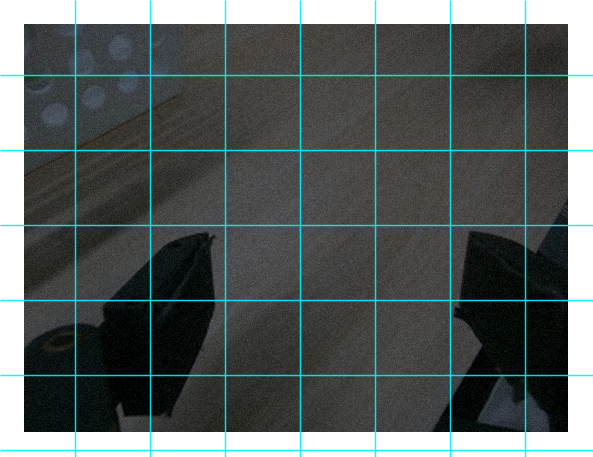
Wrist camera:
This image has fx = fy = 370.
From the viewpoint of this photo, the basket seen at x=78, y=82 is 13.1 cm away.
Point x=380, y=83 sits 21.3 cm from the camera.
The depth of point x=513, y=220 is 18.0 cm.
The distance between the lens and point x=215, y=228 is 14.8 cm.
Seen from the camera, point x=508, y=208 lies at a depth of 18.3 cm.
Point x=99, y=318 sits 12.4 cm from the camera.
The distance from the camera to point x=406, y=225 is 16.6 cm.
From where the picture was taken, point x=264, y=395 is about 12.1 cm away.
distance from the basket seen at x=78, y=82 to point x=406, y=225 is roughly 14.1 cm
